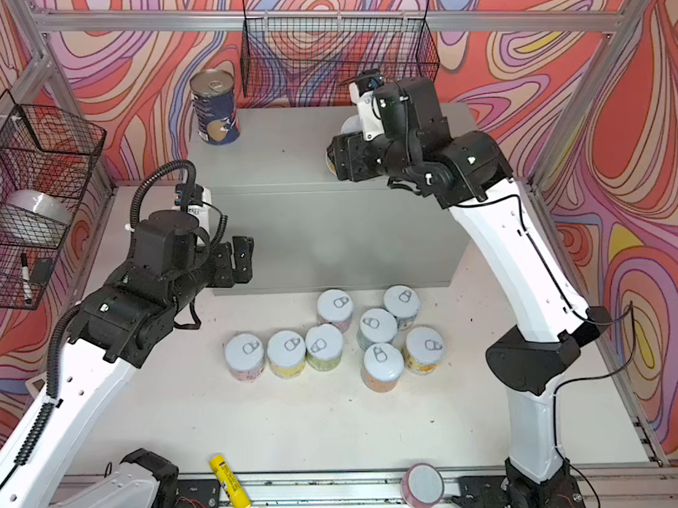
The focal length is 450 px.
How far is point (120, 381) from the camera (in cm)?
45.4
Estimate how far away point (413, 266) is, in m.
1.060
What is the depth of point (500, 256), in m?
0.500
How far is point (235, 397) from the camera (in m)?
0.870
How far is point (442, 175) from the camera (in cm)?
48.2
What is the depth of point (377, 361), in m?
0.854
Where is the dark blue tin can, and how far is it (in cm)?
(213, 90), 73.4 cm
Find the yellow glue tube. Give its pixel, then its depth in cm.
(240, 501), 73.9 cm
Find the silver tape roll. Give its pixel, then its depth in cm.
(37, 216), 71.4 cm
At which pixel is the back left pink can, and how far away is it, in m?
(335, 307), 0.929 m
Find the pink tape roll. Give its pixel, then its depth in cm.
(423, 484), 72.8 cm
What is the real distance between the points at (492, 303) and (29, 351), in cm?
99.4
